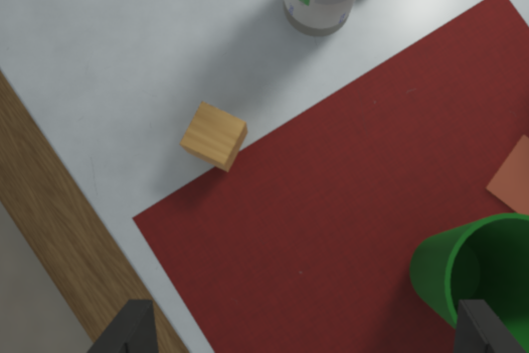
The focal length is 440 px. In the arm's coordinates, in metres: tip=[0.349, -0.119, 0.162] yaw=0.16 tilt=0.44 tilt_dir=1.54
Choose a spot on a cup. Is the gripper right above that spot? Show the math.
Cup: pixel (506, 277)
Where the gripper would land: (279, 269)
Offset right in the picture ~ 0.158 m
Offset up in the picture ~ -0.003 m
Picture right, in the arm's axes = (cos(yaw), sin(yaw)) = (cos(0.16), sin(0.16)) = (0.987, 0.159)
Picture up, in the arm's axes = (-sin(yaw), cos(yaw)) = (-0.159, 0.987)
Move = offset right * picture right + offset up * picture up = 0.158 * (0.987, 0.159) + (-0.003) * (-0.159, 0.987) = (0.156, 0.022) m
Goal = tip + move = (0.349, -0.119) + (0.156, 0.022) = (0.505, -0.097) m
Length of the move = sqrt(0.156**2 + 0.022**2) = 0.158 m
Lined up (within 0.02 m)? 0.158 >= 0.02, so no
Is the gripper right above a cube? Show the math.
Cube: pixel (214, 136)
Where the gripper would land: (279, 269)
Offset right in the picture ~ -0.047 m
Offset up in the picture ~ 0.095 m
Picture right, in the arm's axes = (cos(yaw), sin(yaw)) = (cos(0.16), sin(0.16)) = (0.987, 0.159)
Picture up, in the arm's axes = (-sin(yaw), cos(yaw)) = (-0.159, 0.987)
Move = offset right * picture right + offset up * picture up = -0.047 * (0.987, 0.159) + 0.095 * (-0.159, 0.987) = (-0.061, 0.086) m
Goal = tip + move = (0.349, -0.119) + (-0.061, 0.086) = (0.288, -0.033) m
Length of the move = sqrt((-0.061)**2 + 0.086**2) = 0.105 m
Lined up (within 0.02 m)? 0.105 >= 0.02, so no
